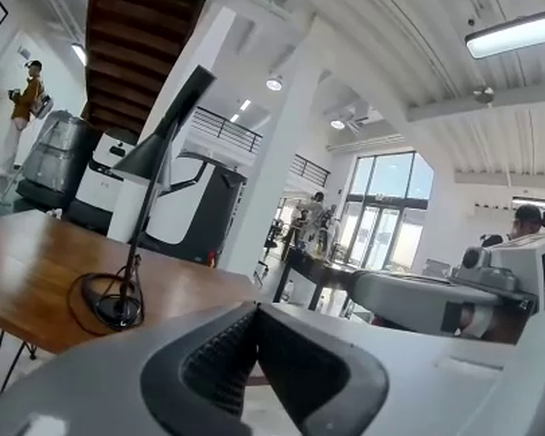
Depth check: which is nearer the camera, the lamp at <144, 201> or pixel <242, 69>? the lamp at <144, 201>
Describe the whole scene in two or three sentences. The photo shows a bright, high-ceilinged workspace with white walls, pillars and large windows at the back. A dark desk lamp is on a brown wooden table, with large white and black machines behind it. A few people are around the room, and dark gripper fingers are visible at the bottom of the view.
Along the optical axis, what's the offset from pixel <298, 89> to pixel <222, 92>? 4.53 meters
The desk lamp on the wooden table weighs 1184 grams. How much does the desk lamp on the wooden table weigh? The desk lamp weighs 1184 grams.
In this picture, how far from the camera is pixel <261, 233>? 1.44 meters
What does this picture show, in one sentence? It shows a tilted view of a bright indoor workspace with a wooden table, a dark desk lamp, large machines and a few people in the background.
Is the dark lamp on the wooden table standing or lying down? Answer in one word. Standing
Tell me how far into the scene pixel <357, 65> sits, measured from the camera. 1.69 meters
